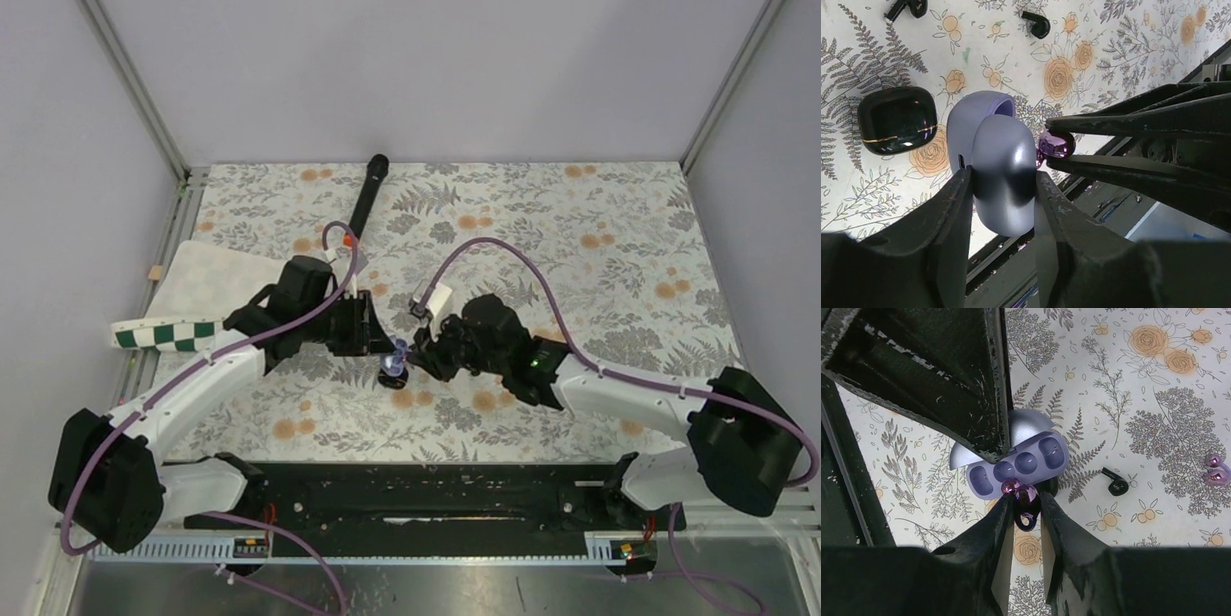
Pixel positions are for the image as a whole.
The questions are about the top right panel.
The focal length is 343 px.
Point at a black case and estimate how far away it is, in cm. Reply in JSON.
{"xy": [897, 120], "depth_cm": 22.8}
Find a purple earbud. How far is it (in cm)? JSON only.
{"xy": [1056, 145], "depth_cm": 16.7}
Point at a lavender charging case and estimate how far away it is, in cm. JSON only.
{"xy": [1002, 162], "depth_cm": 13.3}
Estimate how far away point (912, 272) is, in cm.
4.8
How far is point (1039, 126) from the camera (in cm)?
33.9
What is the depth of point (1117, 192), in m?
0.445
